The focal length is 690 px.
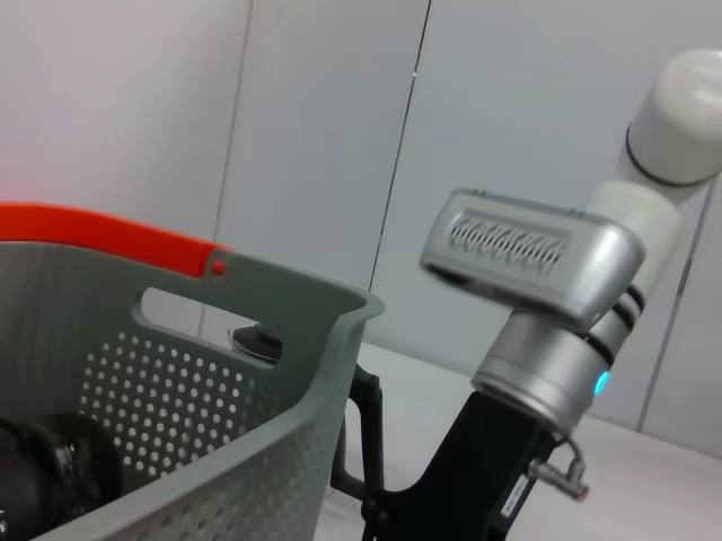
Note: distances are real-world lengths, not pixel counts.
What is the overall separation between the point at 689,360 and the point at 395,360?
36.4 cm

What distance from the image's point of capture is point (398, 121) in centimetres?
96.5

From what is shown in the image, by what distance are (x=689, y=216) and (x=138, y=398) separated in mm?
669

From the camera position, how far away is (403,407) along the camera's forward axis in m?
0.773

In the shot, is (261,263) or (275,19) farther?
(275,19)

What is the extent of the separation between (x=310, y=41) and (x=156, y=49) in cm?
23.0

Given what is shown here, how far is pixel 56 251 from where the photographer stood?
449 millimetres

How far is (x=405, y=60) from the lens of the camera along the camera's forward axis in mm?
938

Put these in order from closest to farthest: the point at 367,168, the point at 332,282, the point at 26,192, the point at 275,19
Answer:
the point at 332,282 < the point at 26,192 < the point at 275,19 < the point at 367,168

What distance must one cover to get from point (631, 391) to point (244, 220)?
0.527m

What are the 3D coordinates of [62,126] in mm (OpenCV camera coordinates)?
(-195, -100, 465)

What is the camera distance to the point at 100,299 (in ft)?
1.490

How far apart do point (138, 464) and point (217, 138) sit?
0.296 meters

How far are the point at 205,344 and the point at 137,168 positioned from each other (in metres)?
0.175

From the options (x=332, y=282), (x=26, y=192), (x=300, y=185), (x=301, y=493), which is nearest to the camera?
(x=301, y=493)

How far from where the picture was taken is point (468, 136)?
3.051 ft

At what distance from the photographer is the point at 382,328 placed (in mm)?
1007

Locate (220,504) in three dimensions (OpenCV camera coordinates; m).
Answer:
(-0.048, 0.083, 0.249)

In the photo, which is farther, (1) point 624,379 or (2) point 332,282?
(1) point 624,379

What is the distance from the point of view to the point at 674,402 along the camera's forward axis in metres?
0.842

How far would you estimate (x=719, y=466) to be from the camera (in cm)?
79.8

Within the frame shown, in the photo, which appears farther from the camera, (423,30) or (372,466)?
(423,30)

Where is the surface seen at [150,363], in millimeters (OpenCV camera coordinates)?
(-132, 58, 448)
